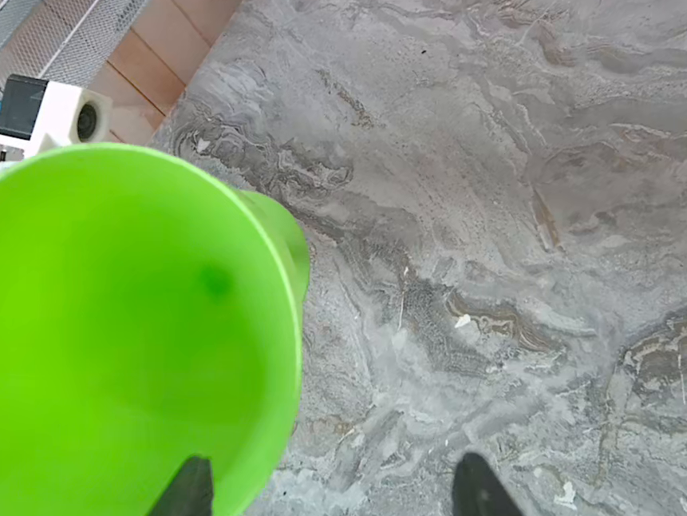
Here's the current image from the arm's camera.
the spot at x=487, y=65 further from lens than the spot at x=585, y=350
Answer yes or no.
yes
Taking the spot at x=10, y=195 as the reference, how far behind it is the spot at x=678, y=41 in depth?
roughly 29.7 cm
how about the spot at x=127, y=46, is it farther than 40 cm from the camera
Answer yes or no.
yes
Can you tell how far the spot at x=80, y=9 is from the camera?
roughly 55.8 cm
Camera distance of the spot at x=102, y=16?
roughly 55.6 cm
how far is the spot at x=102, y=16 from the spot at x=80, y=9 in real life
roughly 2.7 cm
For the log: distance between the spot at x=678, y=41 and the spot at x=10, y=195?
roughly 47.6 cm
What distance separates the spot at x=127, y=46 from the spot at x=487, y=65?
roughly 49.6 cm
